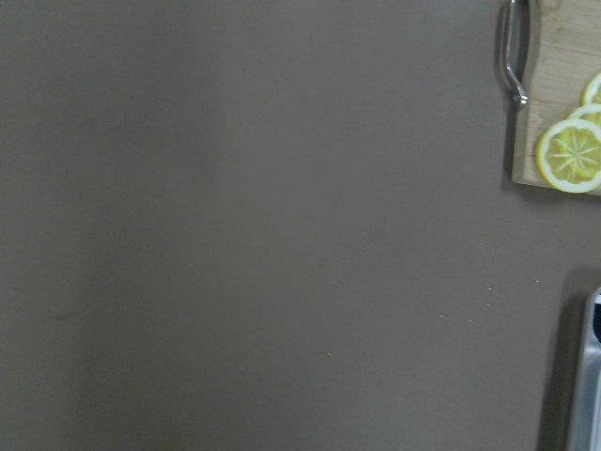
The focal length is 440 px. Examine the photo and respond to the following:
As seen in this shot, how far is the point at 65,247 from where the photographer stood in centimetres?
32.6

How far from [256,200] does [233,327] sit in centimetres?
10.0

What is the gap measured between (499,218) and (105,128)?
1.044 ft

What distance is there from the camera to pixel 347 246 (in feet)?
1.14

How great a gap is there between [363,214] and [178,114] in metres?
0.16

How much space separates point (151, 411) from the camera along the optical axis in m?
0.33

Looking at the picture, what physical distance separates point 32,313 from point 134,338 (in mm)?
77

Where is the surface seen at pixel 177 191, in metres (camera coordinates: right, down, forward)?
(-0.094, -0.028, 0.334)

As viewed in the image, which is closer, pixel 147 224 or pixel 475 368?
pixel 147 224

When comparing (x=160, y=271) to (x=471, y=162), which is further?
(x=471, y=162)

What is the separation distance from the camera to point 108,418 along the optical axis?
32.7 cm

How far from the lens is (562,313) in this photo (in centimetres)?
36.0

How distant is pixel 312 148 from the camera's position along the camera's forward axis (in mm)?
345

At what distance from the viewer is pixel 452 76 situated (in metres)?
0.35

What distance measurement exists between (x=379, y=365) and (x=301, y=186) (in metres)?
0.15

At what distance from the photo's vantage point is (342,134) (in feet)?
1.14

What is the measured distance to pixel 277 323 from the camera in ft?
1.12

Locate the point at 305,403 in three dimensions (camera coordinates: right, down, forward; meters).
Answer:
(0.004, 0.137, 0.341)

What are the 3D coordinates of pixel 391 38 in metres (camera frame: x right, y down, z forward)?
(0.073, -0.153, 0.351)

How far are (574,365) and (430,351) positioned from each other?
0.12 m
